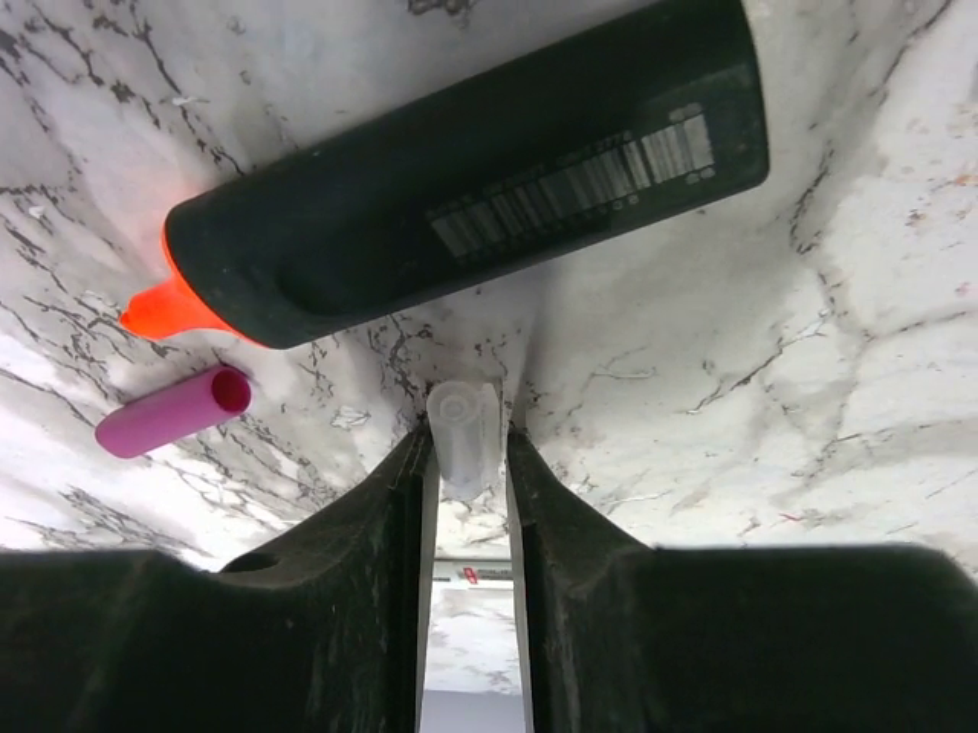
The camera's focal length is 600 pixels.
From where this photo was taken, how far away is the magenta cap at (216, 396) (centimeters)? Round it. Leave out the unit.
12
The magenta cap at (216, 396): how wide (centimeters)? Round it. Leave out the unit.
1
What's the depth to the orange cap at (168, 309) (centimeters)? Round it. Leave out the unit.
9
